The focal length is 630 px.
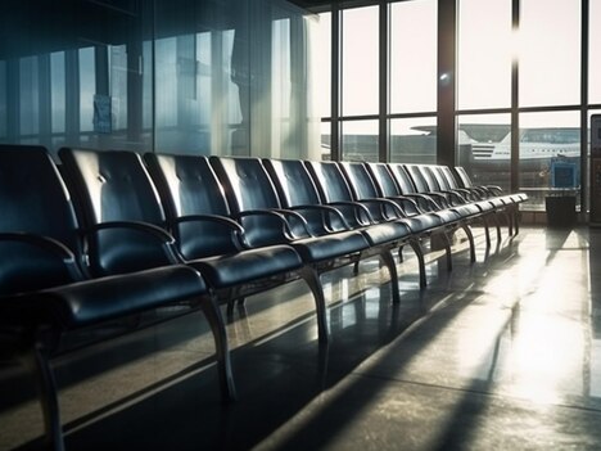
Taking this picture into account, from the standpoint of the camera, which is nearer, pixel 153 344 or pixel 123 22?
pixel 153 344

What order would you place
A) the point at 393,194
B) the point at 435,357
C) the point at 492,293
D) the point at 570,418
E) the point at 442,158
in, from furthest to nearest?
the point at 442,158 > the point at 393,194 > the point at 492,293 > the point at 435,357 > the point at 570,418

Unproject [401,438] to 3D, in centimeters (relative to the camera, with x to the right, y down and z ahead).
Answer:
(27, 56, 168)

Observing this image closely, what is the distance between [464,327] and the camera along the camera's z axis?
3.04 m

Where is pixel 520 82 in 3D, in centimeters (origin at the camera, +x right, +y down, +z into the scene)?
(341, -221, 993)

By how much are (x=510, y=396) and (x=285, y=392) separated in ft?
2.36

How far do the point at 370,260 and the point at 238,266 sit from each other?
3870 millimetres

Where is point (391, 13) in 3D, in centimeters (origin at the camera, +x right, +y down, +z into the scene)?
(154, -362, 1087)

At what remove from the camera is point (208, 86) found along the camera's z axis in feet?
22.0

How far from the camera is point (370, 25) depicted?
11.0m

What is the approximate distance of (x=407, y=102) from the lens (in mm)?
10678

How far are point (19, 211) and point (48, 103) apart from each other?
3778 mm

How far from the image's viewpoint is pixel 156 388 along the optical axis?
7.04ft

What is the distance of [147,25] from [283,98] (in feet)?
8.48

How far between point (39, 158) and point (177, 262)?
0.59m

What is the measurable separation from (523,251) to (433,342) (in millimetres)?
4041

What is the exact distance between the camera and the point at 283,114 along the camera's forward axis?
27.5 feet

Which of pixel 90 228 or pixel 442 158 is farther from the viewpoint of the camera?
pixel 442 158

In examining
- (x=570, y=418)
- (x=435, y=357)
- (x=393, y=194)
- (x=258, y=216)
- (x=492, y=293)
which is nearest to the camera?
(x=570, y=418)

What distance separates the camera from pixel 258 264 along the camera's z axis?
2225 millimetres

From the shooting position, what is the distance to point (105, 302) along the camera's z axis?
5.05 feet

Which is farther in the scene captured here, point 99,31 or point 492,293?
point 99,31

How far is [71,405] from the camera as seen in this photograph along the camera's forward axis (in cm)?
198
